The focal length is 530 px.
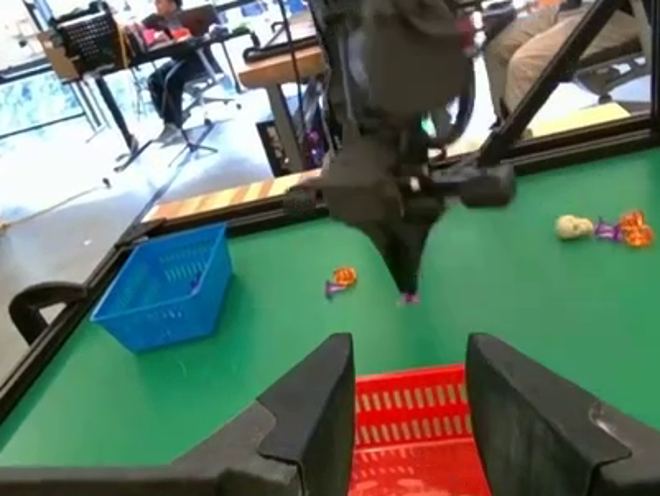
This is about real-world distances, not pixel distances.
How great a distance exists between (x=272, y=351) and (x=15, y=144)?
4615 millimetres

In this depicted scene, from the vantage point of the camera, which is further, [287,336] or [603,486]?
[287,336]

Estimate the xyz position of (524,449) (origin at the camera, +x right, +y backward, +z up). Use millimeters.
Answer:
(28, -74, -29)

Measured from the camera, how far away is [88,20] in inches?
141.48

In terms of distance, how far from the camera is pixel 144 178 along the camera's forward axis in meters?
3.921

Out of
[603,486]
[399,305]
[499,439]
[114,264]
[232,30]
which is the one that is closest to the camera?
[603,486]

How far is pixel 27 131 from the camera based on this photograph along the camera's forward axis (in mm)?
4332

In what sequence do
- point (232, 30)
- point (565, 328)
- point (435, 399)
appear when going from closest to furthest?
point (435, 399), point (565, 328), point (232, 30)

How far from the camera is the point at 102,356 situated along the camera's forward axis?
1.850ft

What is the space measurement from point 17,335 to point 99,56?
2.101 m

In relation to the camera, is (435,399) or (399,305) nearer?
(435,399)

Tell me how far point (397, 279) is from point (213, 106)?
4137mm

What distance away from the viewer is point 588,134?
2.168ft

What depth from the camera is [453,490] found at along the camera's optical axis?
0.317 metres

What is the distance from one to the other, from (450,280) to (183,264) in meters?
0.323

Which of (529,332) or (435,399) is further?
(529,332)

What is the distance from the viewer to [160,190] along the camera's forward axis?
11.724ft

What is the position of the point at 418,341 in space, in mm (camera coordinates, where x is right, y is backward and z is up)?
(75, -446, -80)

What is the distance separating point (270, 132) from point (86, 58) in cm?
192.7

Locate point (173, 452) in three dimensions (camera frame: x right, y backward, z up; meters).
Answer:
(-0.121, -0.415, -0.159)

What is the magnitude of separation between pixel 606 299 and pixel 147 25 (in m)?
3.859

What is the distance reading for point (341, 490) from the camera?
8.4cm

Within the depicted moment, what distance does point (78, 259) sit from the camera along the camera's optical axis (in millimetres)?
2960
